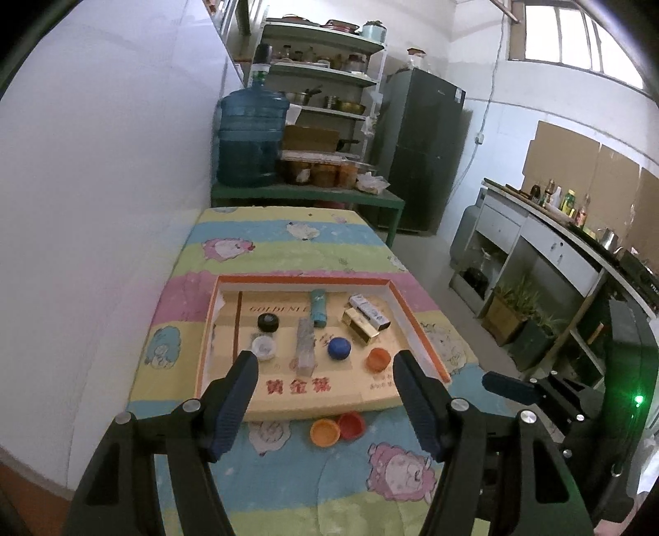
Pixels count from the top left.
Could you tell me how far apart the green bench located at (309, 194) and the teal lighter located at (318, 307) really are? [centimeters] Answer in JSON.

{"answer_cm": 68.8}

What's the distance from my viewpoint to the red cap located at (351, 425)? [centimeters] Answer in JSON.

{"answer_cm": 24.5}

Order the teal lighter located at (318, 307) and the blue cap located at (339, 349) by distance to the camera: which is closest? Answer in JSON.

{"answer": "blue cap"}

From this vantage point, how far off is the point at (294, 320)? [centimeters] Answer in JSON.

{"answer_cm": 36.8}

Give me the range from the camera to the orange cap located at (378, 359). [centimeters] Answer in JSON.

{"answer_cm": 32.2}

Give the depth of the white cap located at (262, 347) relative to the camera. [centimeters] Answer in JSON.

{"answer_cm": 31.2}

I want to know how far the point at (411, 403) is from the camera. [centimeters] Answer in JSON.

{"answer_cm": 8.9}

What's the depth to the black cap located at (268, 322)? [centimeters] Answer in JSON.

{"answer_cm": 33.6}

